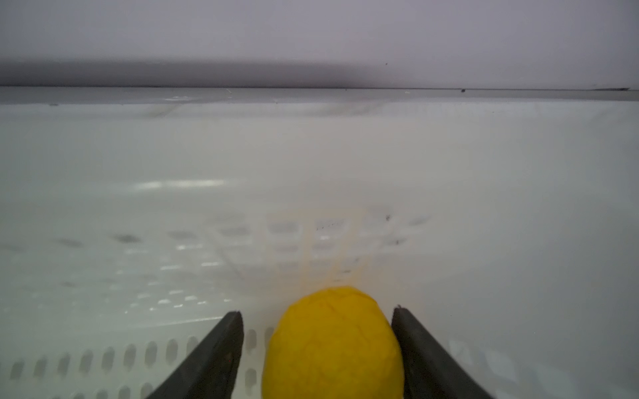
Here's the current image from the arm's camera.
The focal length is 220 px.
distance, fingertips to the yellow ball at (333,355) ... 1.0 inches
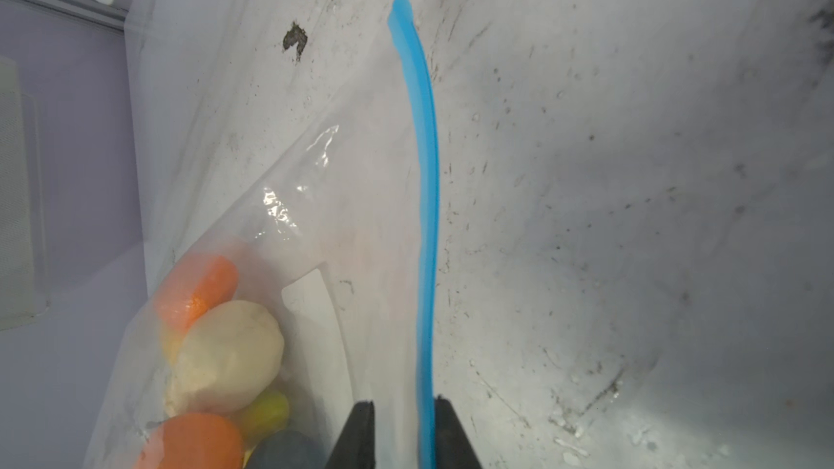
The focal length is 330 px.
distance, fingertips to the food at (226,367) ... 6.4 inches
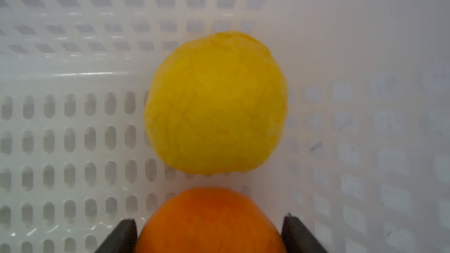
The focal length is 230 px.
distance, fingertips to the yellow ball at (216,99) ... 2.1 inches
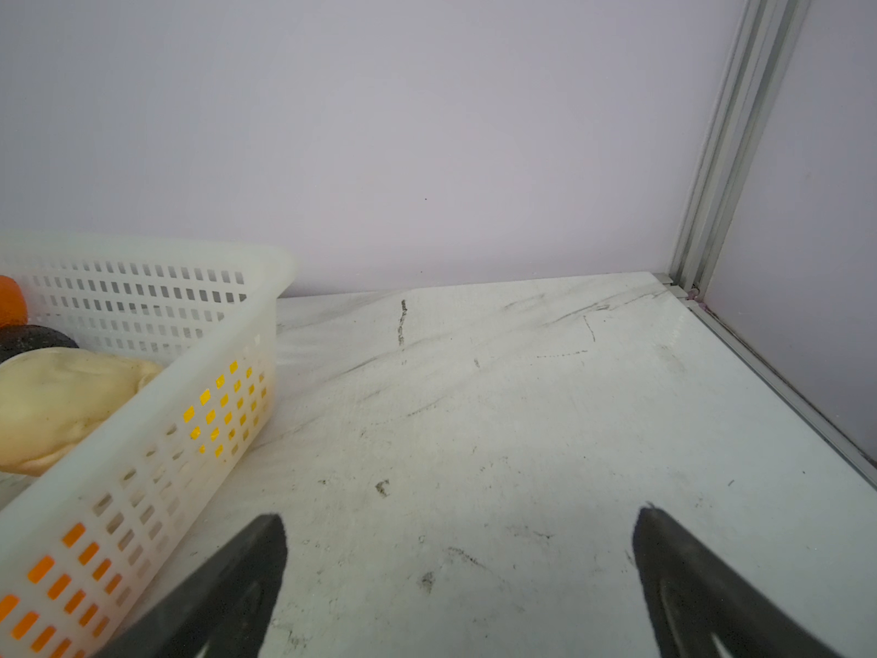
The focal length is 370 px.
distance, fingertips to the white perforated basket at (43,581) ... 5.8 inches
